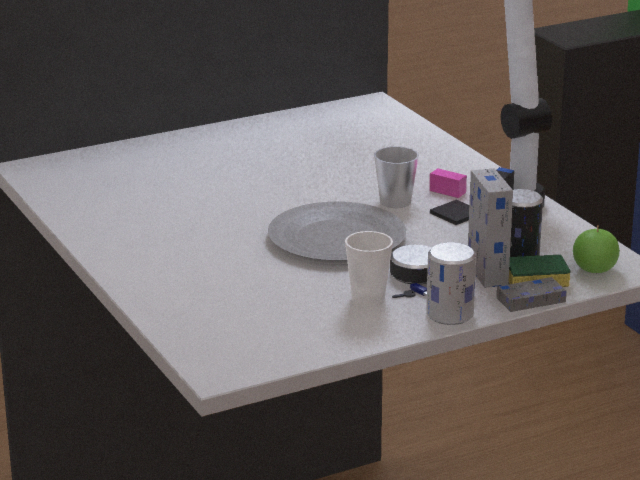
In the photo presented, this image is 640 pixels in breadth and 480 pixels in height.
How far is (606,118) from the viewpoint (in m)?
4.693

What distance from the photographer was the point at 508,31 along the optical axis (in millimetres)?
2965

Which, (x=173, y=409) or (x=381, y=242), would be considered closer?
(x=381, y=242)

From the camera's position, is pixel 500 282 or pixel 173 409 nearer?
pixel 500 282

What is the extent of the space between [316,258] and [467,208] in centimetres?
34.4

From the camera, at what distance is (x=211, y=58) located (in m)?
3.389

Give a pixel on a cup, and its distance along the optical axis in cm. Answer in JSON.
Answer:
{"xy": [396, 175], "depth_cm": 303.7}

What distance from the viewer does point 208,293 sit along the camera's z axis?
277.5cm

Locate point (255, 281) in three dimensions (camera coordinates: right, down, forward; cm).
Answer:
(-10.5, 6.8, 281.3)

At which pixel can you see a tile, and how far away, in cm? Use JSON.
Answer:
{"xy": [452, 212], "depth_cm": 303.8}

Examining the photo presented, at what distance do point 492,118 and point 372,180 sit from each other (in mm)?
2837

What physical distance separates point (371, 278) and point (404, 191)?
0.386 m

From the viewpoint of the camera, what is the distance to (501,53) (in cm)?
657.3

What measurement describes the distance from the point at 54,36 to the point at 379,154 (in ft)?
2.151

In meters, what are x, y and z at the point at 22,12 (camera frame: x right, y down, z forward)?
(-0.546, -0.417, 3.169)

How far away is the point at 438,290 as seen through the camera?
2655 millimetres

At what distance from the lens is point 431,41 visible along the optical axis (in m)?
6.701

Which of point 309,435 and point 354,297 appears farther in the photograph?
point 309,435

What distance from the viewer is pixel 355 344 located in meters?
2.621
